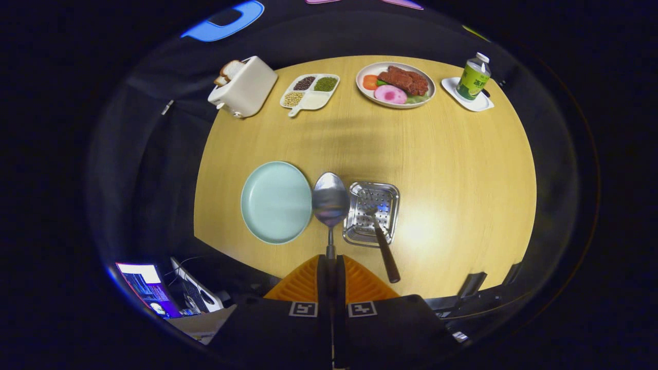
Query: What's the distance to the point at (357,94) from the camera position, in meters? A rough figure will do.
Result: 0.36
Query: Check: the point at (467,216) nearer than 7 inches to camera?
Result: no
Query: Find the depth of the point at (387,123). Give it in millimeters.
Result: 331
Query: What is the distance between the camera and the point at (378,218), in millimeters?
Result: 295
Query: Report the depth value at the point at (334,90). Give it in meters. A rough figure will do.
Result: 0.38
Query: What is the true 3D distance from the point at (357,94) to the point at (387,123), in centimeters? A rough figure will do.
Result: 13
